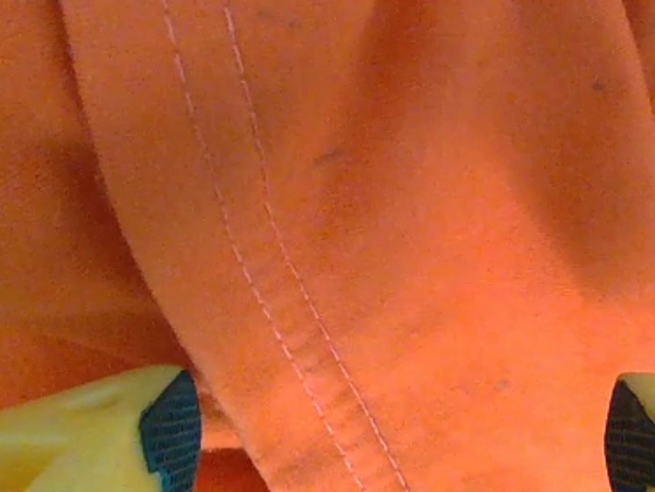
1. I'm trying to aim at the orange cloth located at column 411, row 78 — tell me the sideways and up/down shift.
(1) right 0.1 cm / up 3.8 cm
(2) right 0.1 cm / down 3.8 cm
1
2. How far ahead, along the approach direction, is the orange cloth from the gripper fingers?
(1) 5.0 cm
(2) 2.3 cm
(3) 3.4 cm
2
